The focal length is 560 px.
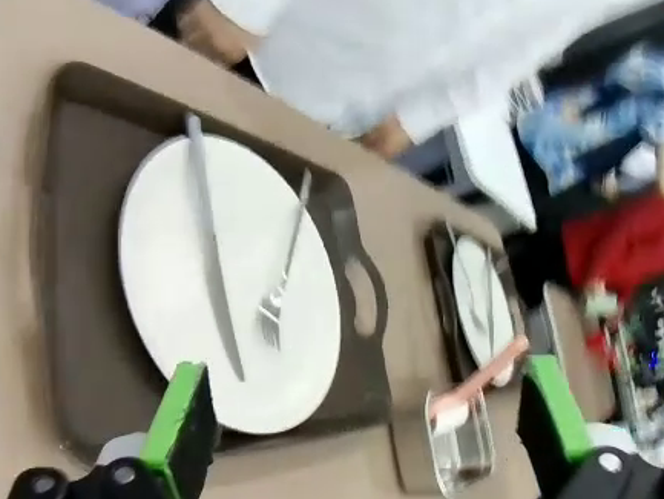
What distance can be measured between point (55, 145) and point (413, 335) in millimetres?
525

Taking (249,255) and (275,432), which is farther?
(249,255)

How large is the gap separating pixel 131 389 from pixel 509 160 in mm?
1537

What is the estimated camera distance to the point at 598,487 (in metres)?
0.085

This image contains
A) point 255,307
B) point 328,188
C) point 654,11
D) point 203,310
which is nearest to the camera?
point 203,310

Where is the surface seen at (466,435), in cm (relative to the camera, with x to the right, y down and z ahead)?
(18.5, 26.0, 73.1)

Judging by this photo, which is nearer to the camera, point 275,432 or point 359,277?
point 275,432

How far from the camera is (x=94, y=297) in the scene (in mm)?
365

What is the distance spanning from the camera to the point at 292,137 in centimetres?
63.8

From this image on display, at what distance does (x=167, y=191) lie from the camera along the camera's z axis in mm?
430

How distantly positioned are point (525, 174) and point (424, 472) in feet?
5.761

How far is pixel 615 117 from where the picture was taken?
182.6cm

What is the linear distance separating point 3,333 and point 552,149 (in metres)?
2.017

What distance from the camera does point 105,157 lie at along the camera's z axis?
15.97 inches

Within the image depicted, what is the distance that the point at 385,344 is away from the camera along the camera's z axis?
2.212 feet

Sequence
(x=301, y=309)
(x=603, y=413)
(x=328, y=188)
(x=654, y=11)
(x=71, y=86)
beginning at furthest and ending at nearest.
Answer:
(x=654, y=11) → (x=603, y=413) → (x=328, y=188) → (x=301, y=309) → (x=71, y=86)

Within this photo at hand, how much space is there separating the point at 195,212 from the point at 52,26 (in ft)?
0.647

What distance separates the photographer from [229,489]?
1.335ft

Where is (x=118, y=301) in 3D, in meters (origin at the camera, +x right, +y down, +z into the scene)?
(-0.153, 0.038, 0.380)

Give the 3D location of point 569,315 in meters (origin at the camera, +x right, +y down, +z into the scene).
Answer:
(0.993, 0.286, 2.185)

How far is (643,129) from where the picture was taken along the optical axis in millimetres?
1779

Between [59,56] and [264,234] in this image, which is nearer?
[59,56]

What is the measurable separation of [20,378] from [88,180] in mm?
156
